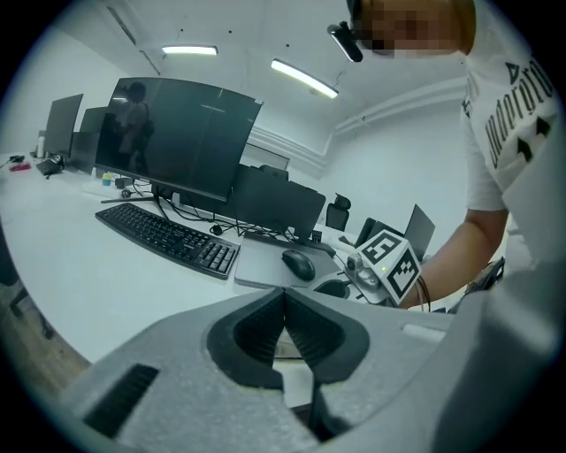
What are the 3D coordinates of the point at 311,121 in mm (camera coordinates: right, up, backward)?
(706, 2532, -2796)

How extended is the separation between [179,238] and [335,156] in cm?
375.5

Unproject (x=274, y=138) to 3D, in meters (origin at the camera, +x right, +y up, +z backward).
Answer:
(-0.202, 2.020, -2.839)

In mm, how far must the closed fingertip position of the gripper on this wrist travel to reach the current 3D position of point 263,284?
186

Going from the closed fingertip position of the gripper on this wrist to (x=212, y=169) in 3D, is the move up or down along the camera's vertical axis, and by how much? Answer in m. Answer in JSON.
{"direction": "up", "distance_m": 0.228}

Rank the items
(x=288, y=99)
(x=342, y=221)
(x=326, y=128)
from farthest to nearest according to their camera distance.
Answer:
(x=326, y=128) > (x=288, y=99) > (x=342, y=221)

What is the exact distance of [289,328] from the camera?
9.5cm

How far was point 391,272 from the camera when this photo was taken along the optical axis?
132 millimetres

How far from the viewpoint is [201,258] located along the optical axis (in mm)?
266

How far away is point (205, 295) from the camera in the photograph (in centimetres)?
20.8

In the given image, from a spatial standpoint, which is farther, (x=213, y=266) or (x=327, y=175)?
(x=327, y=175)

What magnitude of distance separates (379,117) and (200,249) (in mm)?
3115

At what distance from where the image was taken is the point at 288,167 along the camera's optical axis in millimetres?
3534

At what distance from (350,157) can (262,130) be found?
2075 mm

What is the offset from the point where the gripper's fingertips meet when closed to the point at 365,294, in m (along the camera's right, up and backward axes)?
(0.103, -0.042, -0.041)

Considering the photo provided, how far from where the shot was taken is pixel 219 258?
0.951 ft

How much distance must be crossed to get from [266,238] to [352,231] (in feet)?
7.01

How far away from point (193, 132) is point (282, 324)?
1.681 feet

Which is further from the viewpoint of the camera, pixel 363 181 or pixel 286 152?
pixel 286 152

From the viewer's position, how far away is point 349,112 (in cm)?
238.0

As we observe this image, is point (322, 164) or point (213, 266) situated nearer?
point (213, 266)

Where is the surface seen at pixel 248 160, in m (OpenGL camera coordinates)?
(-0.931, 1.728, -3.384)

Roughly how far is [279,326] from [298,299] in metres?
0.03

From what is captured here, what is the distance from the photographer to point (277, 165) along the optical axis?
3.54 metres

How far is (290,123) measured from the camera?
276.1cm

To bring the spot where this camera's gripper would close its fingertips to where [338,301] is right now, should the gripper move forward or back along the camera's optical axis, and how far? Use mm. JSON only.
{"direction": "back", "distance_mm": 30}

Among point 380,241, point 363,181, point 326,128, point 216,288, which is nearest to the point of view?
point 380,241
